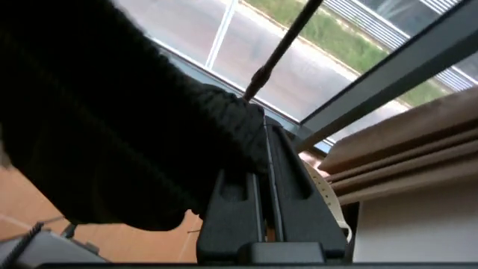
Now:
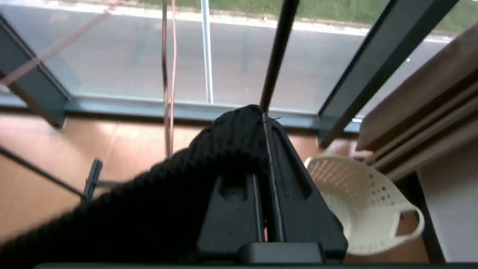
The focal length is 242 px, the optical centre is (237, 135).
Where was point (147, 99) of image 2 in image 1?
[150, 38]
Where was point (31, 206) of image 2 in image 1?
out of view
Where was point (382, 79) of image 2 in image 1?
[368, 108]
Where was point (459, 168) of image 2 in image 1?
[394, 214]
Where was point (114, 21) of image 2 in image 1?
out of view
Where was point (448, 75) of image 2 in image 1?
[420, 126]
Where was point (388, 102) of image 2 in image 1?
[363, 134]
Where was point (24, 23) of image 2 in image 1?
out of view
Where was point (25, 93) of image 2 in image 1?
out of view
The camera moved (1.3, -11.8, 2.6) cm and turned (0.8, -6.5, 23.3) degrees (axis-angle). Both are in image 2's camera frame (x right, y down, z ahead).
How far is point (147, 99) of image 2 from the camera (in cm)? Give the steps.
Match in image 1: (150, 38)
Lens distortion: small
Corrected for the turn = (150, 38) rotated by (-0.8, 6.5, -23.3) degrees = (151, 81)
Shift in y = 81 - 99 = -18 px
Pixels from centre = 81 - 135 = -54 px
Depth = (focal length · move down - pixels from centre · move ahead) / shift = (242 · (-11.8) - (-54) · 2.6) / (-18) = (-2855.6 - (-140.4)) / (-18) = -2715.2 / (-18) = 150.8 cm
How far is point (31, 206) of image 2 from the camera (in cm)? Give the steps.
Match in image 1: out of view, so can't triangulate
Depth by eye ≈ 118.3 cm
